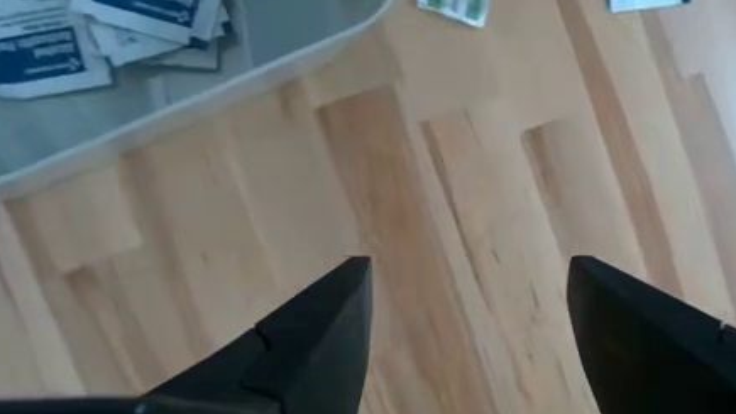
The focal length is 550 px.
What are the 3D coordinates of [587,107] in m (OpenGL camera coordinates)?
(0.113, 0.051, -0.271)

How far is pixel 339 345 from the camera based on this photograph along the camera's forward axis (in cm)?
8.2

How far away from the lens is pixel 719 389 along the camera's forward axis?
0.057 m

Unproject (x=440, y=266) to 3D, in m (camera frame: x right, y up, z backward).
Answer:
(0.036, -0.028, -0.264)

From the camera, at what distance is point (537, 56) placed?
0.266m

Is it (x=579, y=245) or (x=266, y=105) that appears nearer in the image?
(x=266, y=105)

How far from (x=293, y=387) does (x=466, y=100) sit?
0.219 metres

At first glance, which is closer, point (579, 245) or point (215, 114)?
point (215, 114)

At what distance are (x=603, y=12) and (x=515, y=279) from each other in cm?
14.6

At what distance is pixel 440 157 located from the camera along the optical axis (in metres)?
0.262

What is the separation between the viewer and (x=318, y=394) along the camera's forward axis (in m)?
0.073

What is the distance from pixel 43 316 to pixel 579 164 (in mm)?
253

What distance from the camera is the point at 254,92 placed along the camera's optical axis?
0.815 ft

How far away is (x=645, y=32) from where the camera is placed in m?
0.273

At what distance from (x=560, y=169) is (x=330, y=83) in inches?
4.81

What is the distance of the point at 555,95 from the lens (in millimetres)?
268

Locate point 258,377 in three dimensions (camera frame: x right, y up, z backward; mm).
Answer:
(-12, -19, -63)

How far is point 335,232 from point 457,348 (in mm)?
82

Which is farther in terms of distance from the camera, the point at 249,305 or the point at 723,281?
the point at 723,281

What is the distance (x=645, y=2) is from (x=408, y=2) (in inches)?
5.06

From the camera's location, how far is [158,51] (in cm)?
23.3
